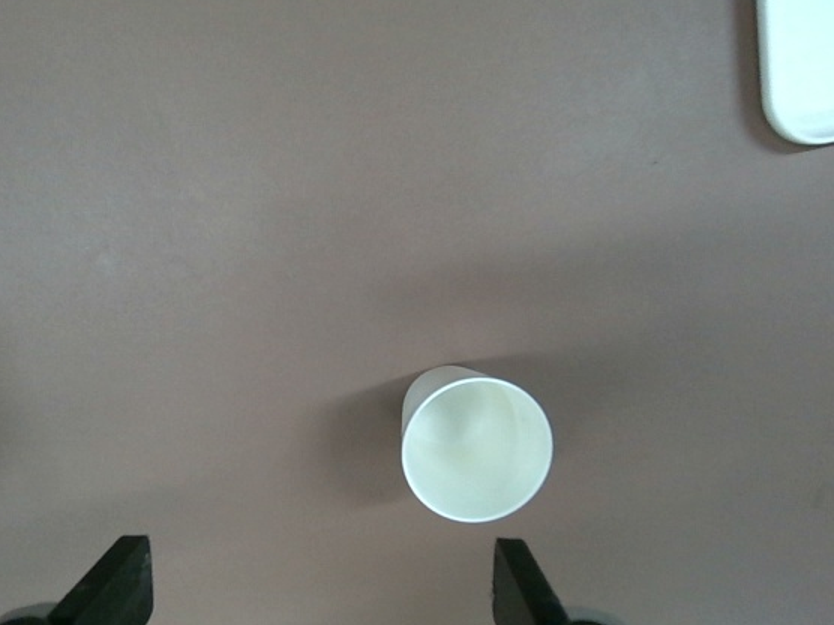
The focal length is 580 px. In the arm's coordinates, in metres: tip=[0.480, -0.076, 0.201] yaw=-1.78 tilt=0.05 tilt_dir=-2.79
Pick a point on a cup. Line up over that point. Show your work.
Cup: at (476, 436)
Going straight down, the gripper lands at: (333, 403)
Gap right in the picture ≈ 0.091 m
Gap up in the picture ≈ -0.024 m
Picture right, in the arm's axes = (cos(yaw), sin(yaw)) = (cos(-1.78), sin(-1.78)) = (-0.208, -0.978)
Picture up, in the arm's axes = (-sin(yaw), cos(yaw)) = (0.978, -0.208)
Move = gap right × picture right + gap up × picture up = 0.091 × (-0.208, -0.978) + (-0.024) × (0.978, -0.208) = (-0.042, -0.084) m
Target = tip + move = (0.480, -0.076) + (-0.042, -0.084) = (0.438, -0.160) m
Length of the move = √((-0.042)² + (-0.084)²) = 0.094 m
Lined up before the move (within 0.02 m)? 0.094 ≥ 0.02, so no
